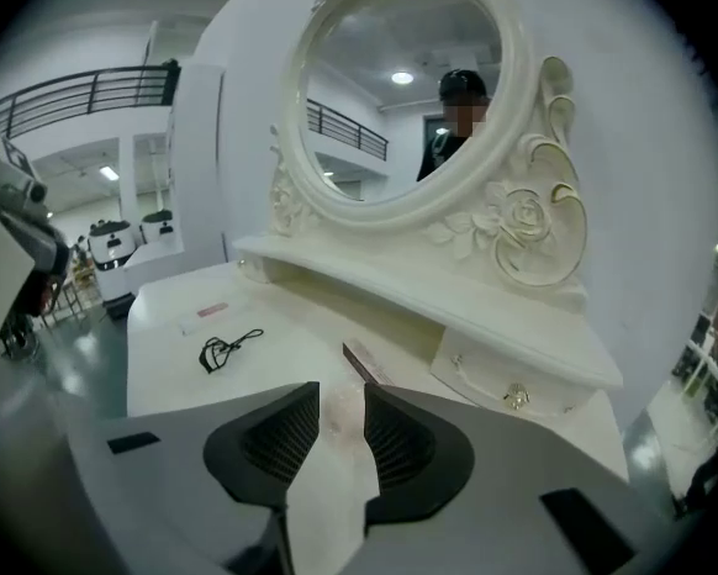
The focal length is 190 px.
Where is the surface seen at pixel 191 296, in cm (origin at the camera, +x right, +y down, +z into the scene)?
(-37.1, 1.9, 32.4)

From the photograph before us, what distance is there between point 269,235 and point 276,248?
180mm

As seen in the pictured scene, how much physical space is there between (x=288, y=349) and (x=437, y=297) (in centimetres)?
19.2

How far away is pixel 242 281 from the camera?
418mm

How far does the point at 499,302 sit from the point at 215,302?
46.5 cm

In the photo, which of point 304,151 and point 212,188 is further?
point 212,188

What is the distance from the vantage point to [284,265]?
435 mm

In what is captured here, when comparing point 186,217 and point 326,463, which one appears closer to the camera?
point 326,463

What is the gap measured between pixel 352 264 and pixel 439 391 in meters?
0.205

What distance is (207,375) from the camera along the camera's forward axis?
0.532ft

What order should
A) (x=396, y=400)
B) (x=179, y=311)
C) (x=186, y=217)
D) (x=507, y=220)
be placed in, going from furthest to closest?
1. (x=186, y=217)
2. (x=179, y=311)
3. (x=507, y=220)
4. (x=396, y=400)

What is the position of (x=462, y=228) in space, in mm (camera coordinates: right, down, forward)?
(145, -82, 241)

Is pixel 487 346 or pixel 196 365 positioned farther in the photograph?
pixel 196 365

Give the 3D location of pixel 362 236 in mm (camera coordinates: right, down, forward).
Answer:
(6, -96, 344)

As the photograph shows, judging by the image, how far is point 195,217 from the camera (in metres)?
0.792

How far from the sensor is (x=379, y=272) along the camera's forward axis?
25.9 centimetres

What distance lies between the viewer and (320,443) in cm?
12.4

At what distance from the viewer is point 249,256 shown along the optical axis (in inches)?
16.14

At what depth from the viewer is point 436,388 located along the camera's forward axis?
7.39 inches

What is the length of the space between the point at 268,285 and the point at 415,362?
35.4cm

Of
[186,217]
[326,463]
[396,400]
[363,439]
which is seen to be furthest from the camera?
[186,217]

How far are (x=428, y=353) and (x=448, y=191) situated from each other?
22.1 centimetres

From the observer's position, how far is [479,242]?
231 mm
